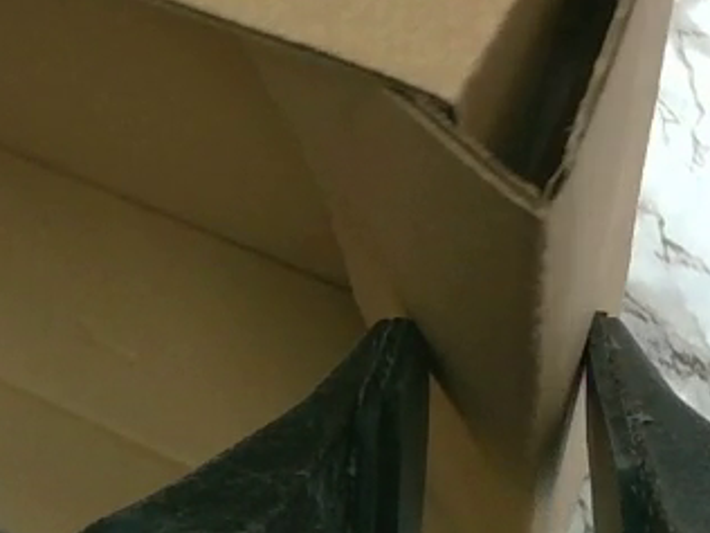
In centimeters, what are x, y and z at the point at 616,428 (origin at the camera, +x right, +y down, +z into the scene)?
(2.7, 1.6, 9.7)

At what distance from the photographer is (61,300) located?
0.293 meters

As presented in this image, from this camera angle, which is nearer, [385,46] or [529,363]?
[385,46]

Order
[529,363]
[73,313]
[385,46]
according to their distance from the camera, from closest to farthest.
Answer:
[385,46], [529,363], [73,313]

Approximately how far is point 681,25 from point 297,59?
0.304 meters

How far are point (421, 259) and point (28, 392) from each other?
199 mm

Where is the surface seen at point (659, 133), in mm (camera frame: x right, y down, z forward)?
(108, -47, 334)

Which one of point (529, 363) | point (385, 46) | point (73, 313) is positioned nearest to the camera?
point (385, 46)

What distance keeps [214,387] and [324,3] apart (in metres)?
0.204

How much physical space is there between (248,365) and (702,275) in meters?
0.146

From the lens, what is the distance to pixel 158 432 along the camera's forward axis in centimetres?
27.9

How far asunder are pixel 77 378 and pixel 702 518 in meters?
0.237

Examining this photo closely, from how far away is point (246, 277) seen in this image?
28.7cm

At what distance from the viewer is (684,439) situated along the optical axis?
0.091 metres

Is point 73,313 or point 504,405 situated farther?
point 73,313

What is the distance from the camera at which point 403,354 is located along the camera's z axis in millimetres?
126

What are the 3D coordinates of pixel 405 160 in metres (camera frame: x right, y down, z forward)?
(0.005, -0.010, 0.095)

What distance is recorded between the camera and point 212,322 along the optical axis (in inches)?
11.25

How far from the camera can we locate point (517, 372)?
0.121 m

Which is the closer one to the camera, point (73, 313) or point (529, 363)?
point (529, 363)

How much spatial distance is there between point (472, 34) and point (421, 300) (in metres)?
0.048

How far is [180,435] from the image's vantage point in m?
0.277

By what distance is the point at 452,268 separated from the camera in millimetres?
110
